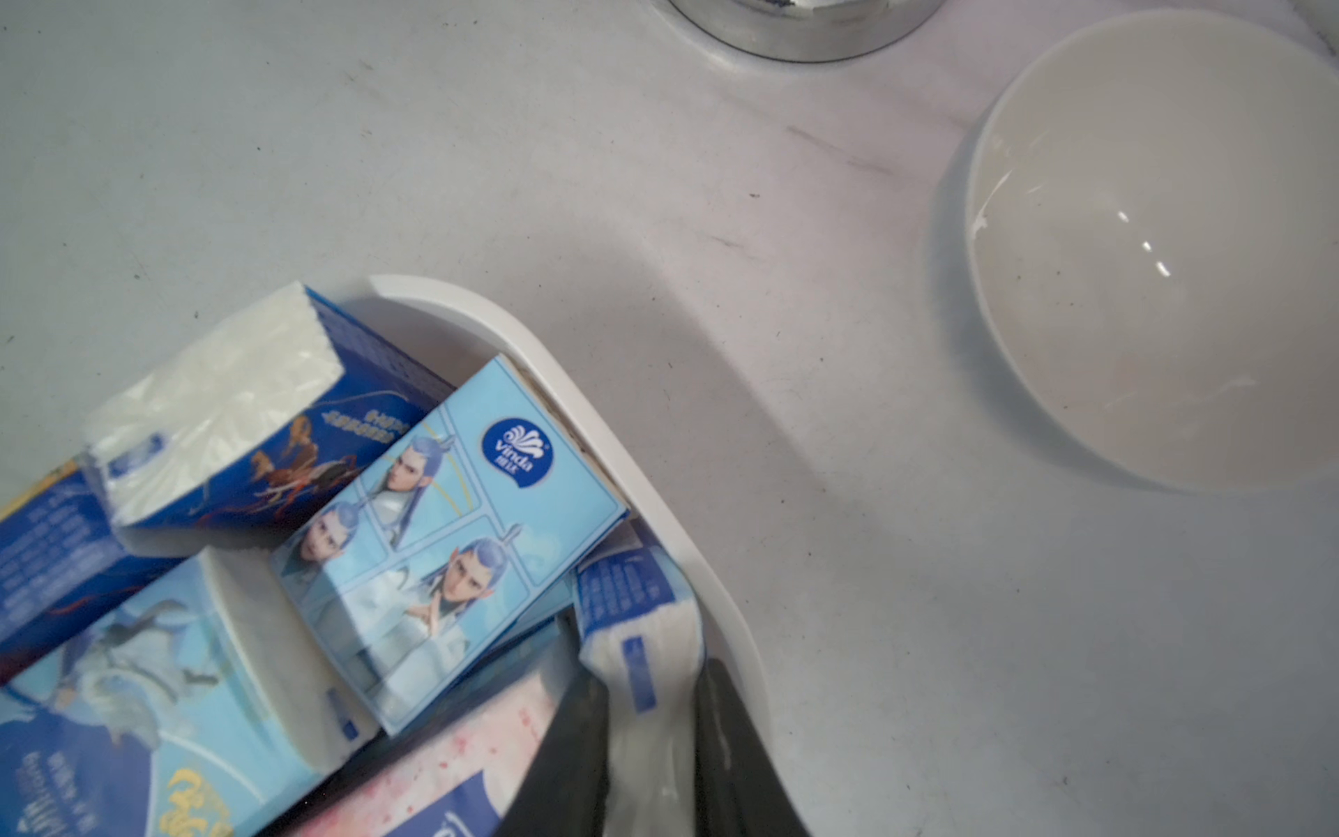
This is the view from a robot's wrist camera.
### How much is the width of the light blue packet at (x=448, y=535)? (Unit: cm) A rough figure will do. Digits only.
5

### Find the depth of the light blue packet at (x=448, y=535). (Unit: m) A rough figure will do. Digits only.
0.11

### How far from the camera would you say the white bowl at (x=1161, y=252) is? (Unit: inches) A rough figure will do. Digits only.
7

